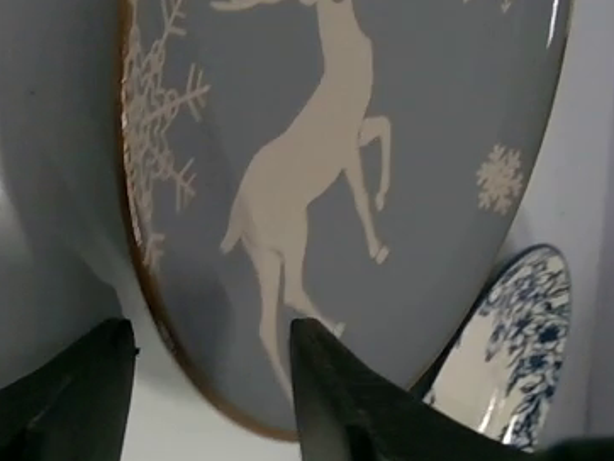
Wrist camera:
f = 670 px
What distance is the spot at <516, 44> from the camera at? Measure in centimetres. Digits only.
25.0
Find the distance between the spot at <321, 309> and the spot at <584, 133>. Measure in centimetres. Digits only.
27.5
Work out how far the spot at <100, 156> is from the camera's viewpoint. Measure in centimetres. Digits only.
12.9
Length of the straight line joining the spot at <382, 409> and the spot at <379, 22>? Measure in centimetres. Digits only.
12.4
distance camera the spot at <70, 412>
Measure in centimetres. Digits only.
9.1
